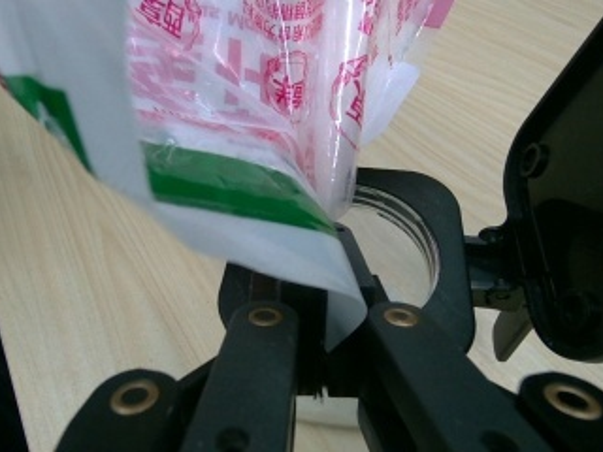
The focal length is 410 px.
Estimate, in the real 3D scene, the distance from the surface at (502, 373) to the surface at (440, 153). Give it in metres.
about 0.143m

In three-dimensional space, how far apart are the surface at (415, 360) and the surface at (581, 108) (metres)?
about 0.089m

How far away from the viewer does the surface at (488, 187) sit (metres)?
about 0.257m

i need the depth for the surface at (440, 153)
Give it in metres.
about 0.276m

